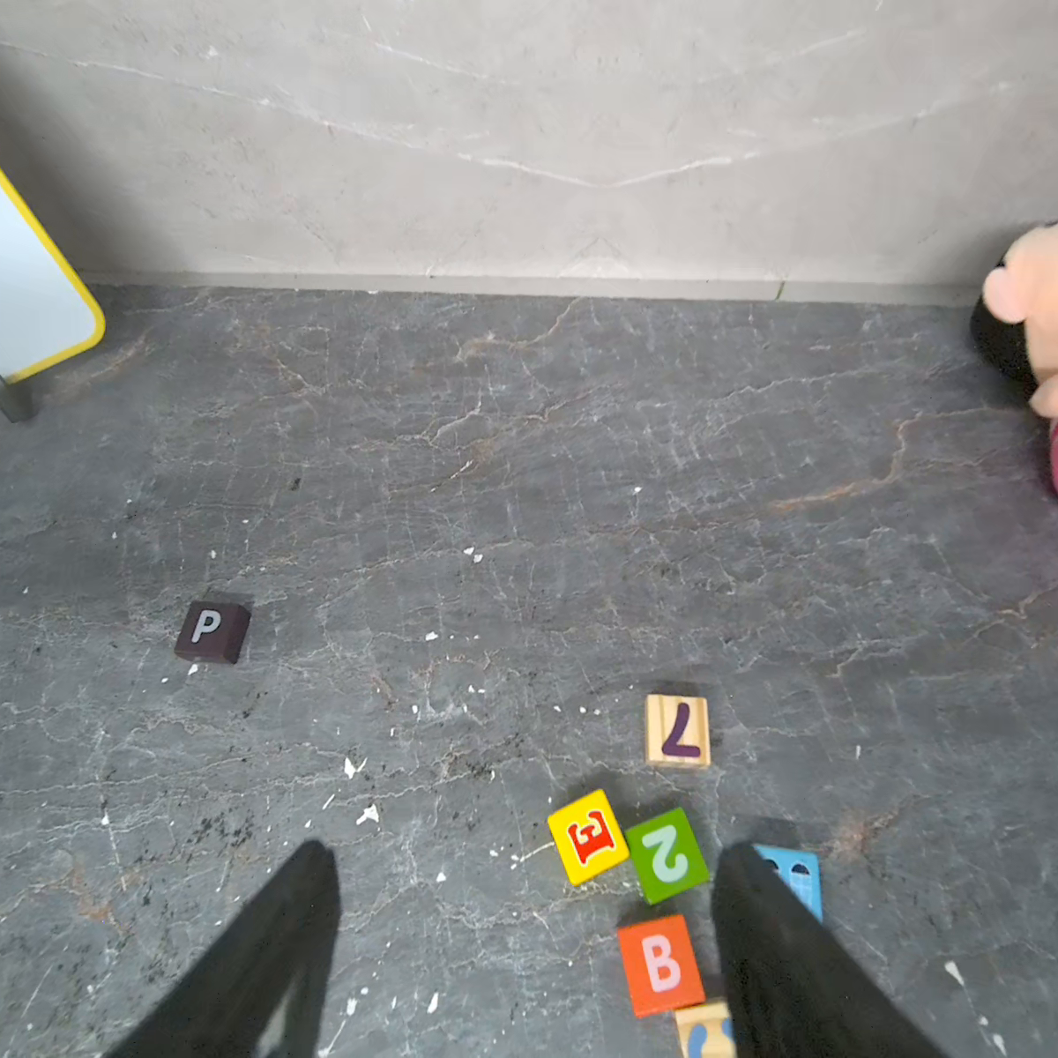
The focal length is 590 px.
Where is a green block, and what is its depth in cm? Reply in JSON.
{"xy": [667, 856], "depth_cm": 26.7}
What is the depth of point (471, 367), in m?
0.428
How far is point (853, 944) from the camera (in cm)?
26.0
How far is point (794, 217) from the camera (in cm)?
42.4
